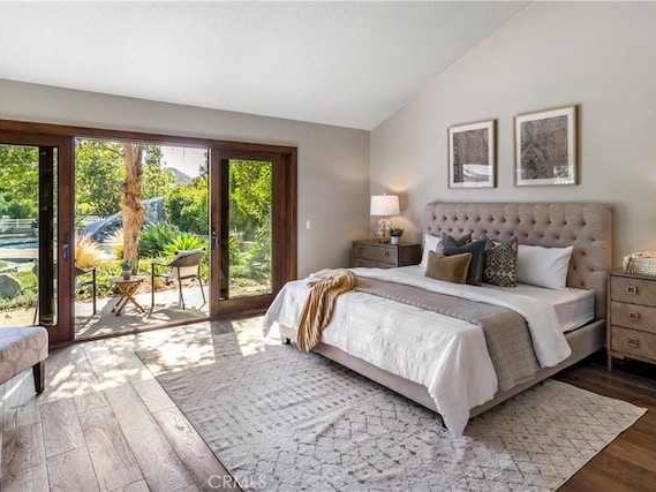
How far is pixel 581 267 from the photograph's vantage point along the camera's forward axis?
3.75 m

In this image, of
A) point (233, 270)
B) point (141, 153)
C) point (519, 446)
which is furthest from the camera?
point (141, 153)

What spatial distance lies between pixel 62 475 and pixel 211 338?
2.17 meters

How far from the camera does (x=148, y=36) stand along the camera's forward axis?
3.34m

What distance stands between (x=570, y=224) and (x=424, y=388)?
2289 millimetres

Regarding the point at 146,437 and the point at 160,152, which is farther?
the point at 160,152

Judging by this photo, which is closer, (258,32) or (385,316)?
(385,316)

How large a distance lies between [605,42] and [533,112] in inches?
29.5

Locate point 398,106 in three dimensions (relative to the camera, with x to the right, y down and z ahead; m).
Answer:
(0.89, -1.77, 5.43)

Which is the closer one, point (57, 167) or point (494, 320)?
point (494, 320)

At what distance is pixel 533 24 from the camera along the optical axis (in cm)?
407

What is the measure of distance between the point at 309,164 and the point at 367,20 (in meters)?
1.99

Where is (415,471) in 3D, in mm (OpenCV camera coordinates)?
(421, 1088, 2058)

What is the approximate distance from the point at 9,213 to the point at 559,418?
14.8 ft

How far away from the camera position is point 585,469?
2.09 m

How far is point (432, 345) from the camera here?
2446mm

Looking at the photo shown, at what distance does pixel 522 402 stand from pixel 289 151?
12.0ft

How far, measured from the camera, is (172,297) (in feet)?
20.2

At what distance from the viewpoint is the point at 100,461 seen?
2.10 meters

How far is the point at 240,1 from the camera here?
3.19 m

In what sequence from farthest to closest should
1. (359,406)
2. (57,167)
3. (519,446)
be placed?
(57,167) → (359,406) → (519,446)

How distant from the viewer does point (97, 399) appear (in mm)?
2798

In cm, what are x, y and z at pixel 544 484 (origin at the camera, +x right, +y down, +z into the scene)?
(99, 109, 196)
